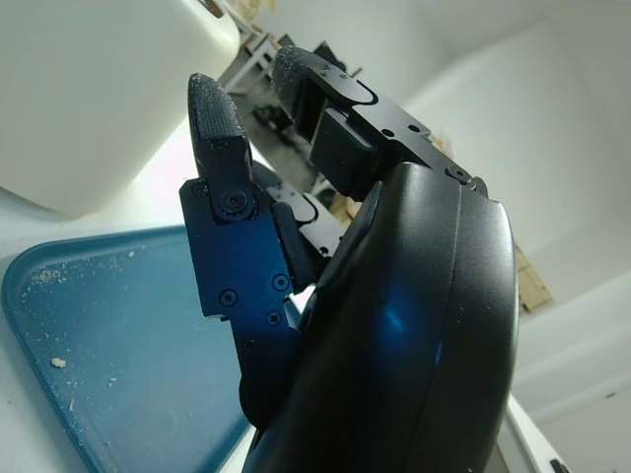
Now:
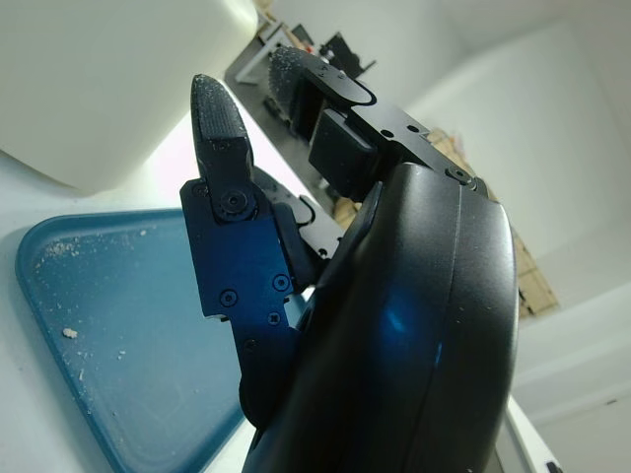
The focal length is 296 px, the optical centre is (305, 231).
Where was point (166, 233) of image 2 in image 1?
[155, 252]
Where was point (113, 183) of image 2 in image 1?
[100, 206]
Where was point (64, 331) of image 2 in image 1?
[52, 361]
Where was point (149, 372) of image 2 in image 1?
[141, 398]
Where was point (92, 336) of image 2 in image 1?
[81, 364]
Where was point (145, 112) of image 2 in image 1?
[129, 135]
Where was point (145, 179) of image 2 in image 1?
[133, 199]
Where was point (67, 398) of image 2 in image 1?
[58, 430]
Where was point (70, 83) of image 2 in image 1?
[52, 109]
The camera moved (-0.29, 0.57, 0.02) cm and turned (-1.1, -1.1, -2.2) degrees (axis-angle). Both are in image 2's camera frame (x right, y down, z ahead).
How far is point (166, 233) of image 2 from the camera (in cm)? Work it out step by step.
Same point in image 1: (155, 252)
Lens distortion: small
Corrected for the turn = (155, 252) rotated by (1.1, 1.1, 2.2) degrees = (162, 241)
Disparity in y = 241 - 233 = 8 px, too small to triangulate
Depth by eye ≈ 21.1 cm
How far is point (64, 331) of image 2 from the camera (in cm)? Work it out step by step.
Same point in image 1: (52, 361)
Lens distortion: small
Corrected for the turn = (52, 361) rotated by (1.1, 1.1, 2.2) degrees = (59, 343)
Disparity in y = 343 - 331 = 12 px
Pixels from centre = 343 - 231 = 112 px
Depth = (focal length * move down - pixels from centre * move ahead) / disparity = (296 * 0.57 - 112 * 0.02) / 12 = (168.72 - 2.24) / 12 = 166.48 / 12 = 13.9 cm
